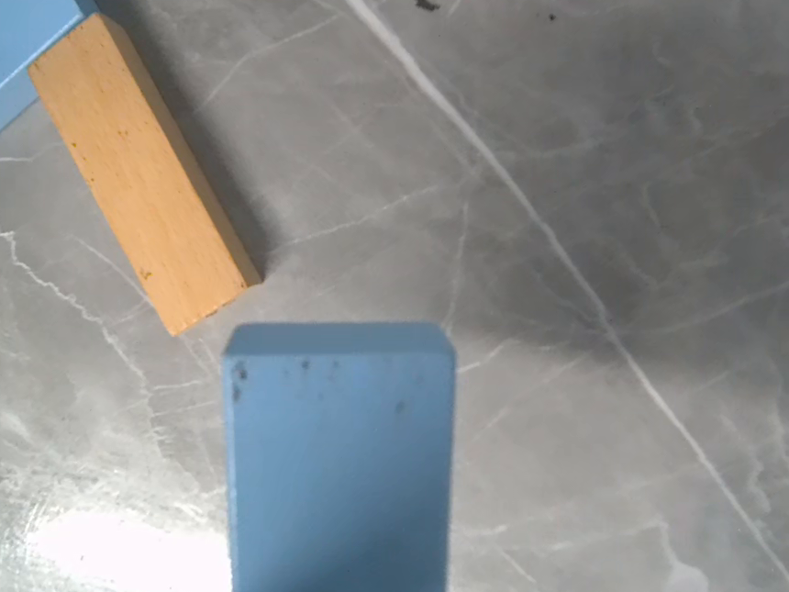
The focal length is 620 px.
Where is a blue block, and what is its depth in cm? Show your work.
Location: (338, 396)
Opposite edges: (231, 559), (446, 559)
Apparent size = 446 - 231 = 215 px
True size ~ 2.8 cm
Depth = focal length * true size / apparent size = 620 * 2.8 / 215 = 8.1 cm
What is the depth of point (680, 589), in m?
0.157
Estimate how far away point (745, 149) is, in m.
0.146
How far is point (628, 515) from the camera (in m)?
0.158
